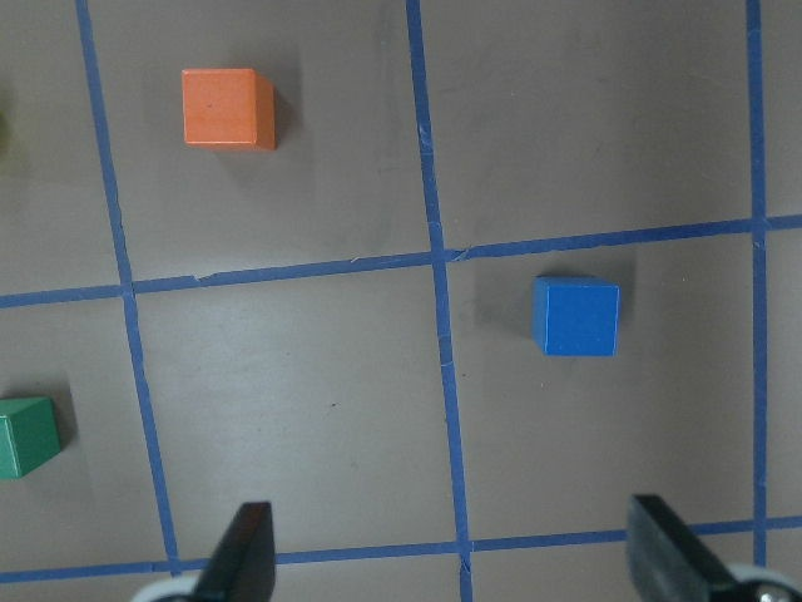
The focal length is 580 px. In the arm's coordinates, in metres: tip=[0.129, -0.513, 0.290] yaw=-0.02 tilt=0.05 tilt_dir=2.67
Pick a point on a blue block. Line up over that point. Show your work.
Blue block: at (574, 310)
Going straight down, the gripper lands at: (439, 342)
Error right in the image: about 0.091 m
Error up in the image: about 0.029 m
Image right, in the arm's axes = (cos(yaw), sin(yaw)) = (cos(-0.02), sin(-0.02)) = (1.000, -0.020)
Image up, in the arm's axes = (-sin(yaw), cos(yaw)) = (0.020, 1.000)
Move = error right * image right + error up * image up = 0.091 * (1.000, -0.020) + 0.029 * (0.020, 1.000) = (0.092, 0.027) m
Target = tip + move = (0.129, -0.513) + (0.092, 0.027) = (0.221, -0.486) m
Distance to move = sqrt(0.092^2 + 0.027^2) = 0.096 m
Lined up already (within 0.02 m)? 0.096 >= 0.02, so no
